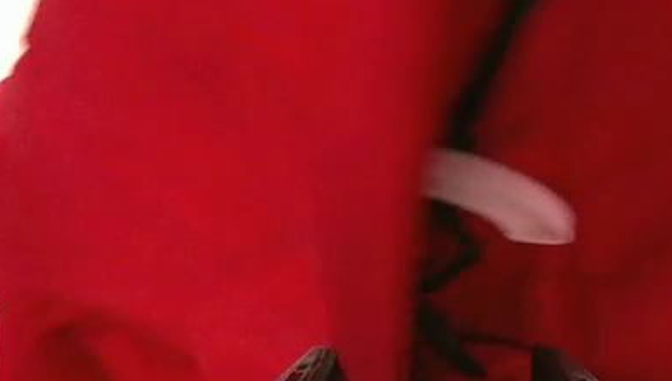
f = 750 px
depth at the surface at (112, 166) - 0.184 m
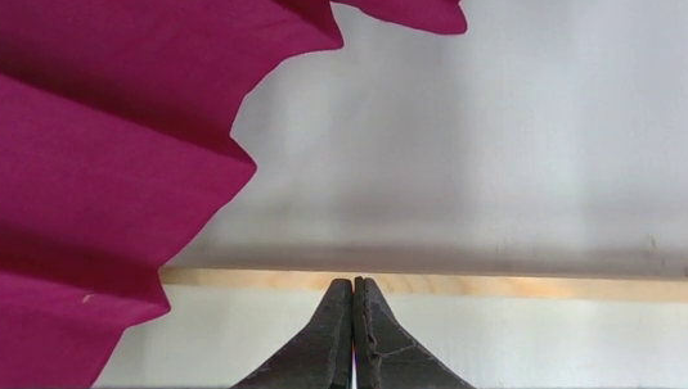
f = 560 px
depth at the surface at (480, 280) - 0.340 m
